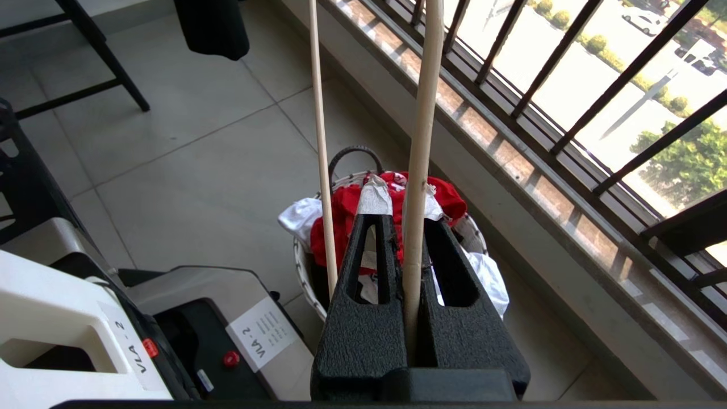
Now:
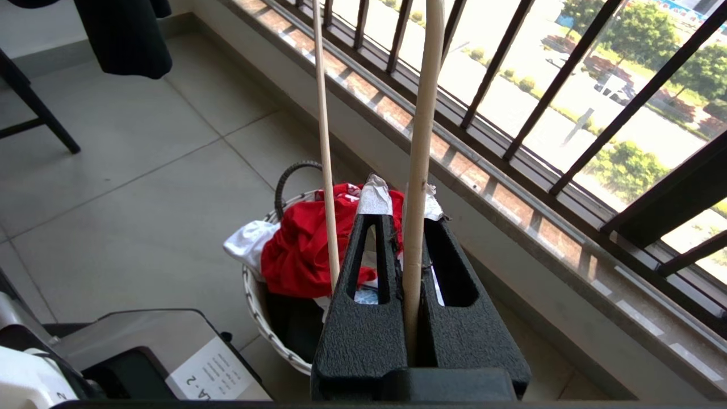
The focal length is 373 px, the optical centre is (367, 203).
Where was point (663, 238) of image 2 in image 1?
[707, 249]
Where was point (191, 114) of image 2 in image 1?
[248, 78]
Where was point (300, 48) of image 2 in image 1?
[357, 19]
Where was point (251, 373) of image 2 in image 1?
[295, 330]
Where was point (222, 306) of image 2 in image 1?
[270, 264]
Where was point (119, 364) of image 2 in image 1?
[189, 311]
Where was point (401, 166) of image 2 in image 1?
[447, 149]
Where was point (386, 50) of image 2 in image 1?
[445, 27]
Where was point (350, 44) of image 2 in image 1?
[407, 19]
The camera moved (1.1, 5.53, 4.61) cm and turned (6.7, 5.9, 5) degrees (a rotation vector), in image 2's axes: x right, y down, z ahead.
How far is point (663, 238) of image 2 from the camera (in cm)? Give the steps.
Match in image 1: (707, 249)
Lens distortion: small
Corrected for the turn = (707, 249) rotated by (-6.7, -5.9, -5) degrees = (651, 262)
Parallax in y = 262 − 238 = 24 px
Pixels from centre = 262 − 203 = 59 px
Depth = (focal length × move down − pixels from centre × move ahead) ÷ parallax = (373 × 5.53 − 59 × 4.61) ÷ 24 = (2062.69 − 271.99) ÷ 24 = 1790.7 ÷ 24 = 74.6 cm
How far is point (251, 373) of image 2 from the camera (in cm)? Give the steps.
Match in image 1: (295, 330)
Lens distortion: small
Corrected for the turn = (295, 330) rotated by (-6.7, -5.9, -5) degrees = (264, 393)
Parallax in y = 393 − 373 = 20 px
Pixels from centre = 393 − 203 = 190 px
Depth = (focal length × move down − pixels from centre × move ahead) ÷ parallax = (373 × 5.53 − 190 × 4.61) ÷ 20 = (2062.69 − 875.9) ÷ 20 = 1186.79 ÷ 20 = 59.3 cm
